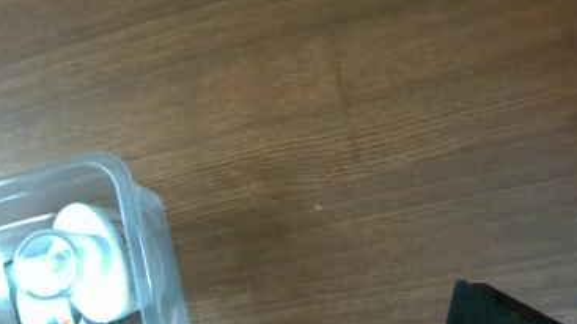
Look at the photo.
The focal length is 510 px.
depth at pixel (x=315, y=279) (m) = 0.335
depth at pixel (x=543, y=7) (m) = 0.350
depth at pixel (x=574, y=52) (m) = 0.345
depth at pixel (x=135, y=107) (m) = 0.355
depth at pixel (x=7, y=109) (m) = 0.361
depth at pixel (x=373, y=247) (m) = 0.336
